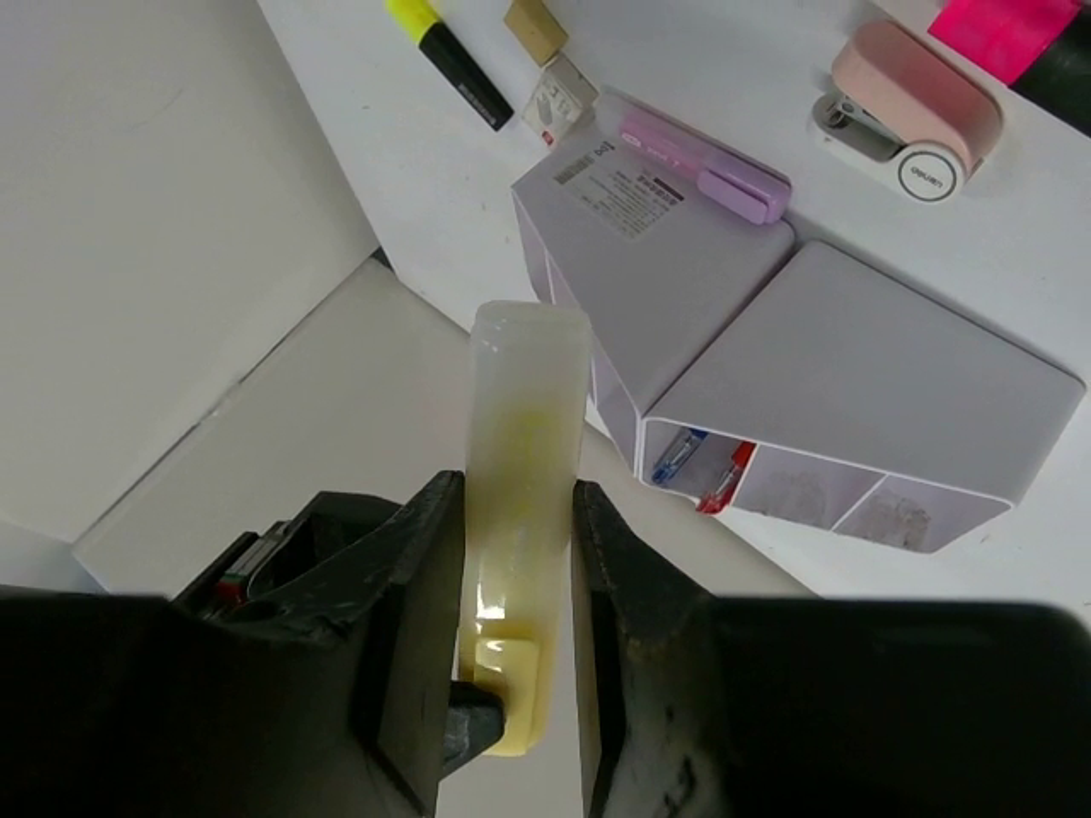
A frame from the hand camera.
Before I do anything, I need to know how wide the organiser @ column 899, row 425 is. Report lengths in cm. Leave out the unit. 15.0
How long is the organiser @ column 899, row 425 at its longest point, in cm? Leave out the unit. 29.8
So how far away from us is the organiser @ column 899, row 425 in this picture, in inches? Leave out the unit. 11.4
